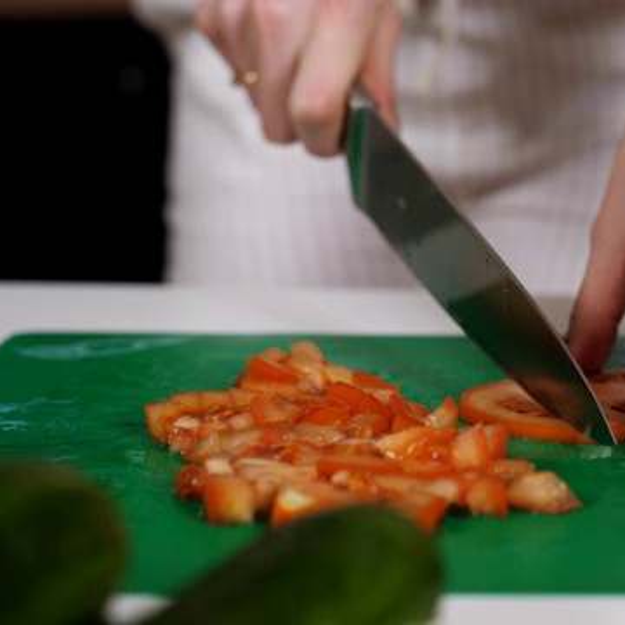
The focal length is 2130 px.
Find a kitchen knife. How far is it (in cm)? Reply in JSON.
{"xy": [462, 271], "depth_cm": 77.0}
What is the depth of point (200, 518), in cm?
65.5
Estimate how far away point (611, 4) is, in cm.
100.3
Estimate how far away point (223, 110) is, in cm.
103.9
